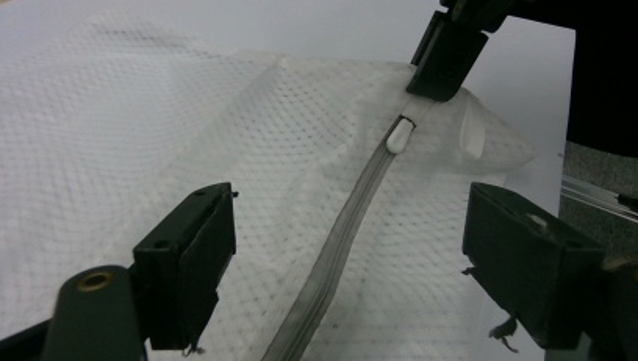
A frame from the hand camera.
From this vantage point, how far off is the zipper at (336, 250) in centimeters?
Roughly 17.0 centimeters.
Please give distance of the spot at (546, 191) from the zipper at (336, 250). (in centimeters)
Roughly 14.1 centimeters.
Check: the spot at (516, 352) nearer than 30 centimeters to camera? Yes or no?
Yes.
i need the depth for the spot at (424, 338)
(in centimeters)
Roughly 15.0 centimeters.
